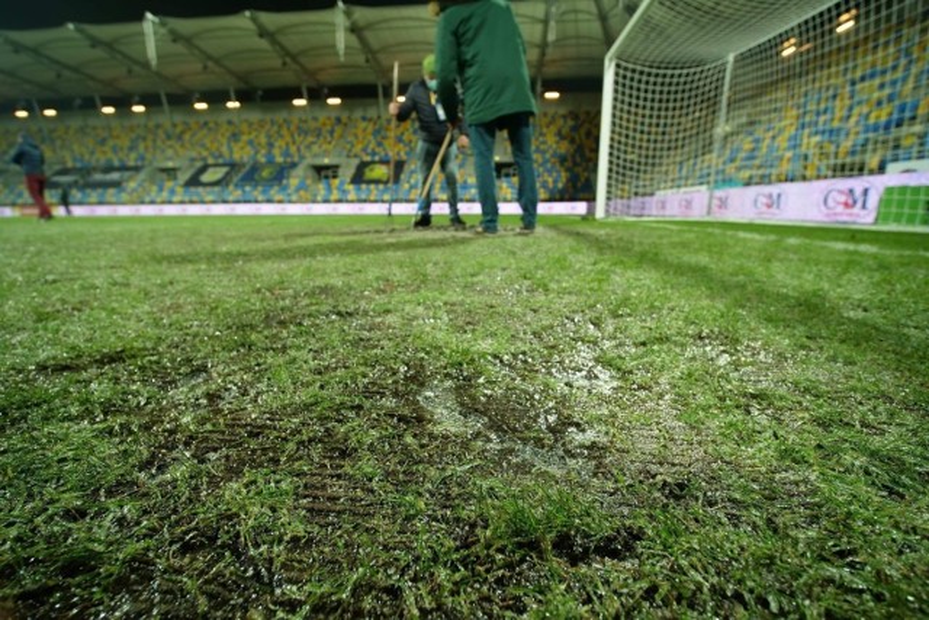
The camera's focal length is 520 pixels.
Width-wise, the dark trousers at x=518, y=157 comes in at 0.45 m.
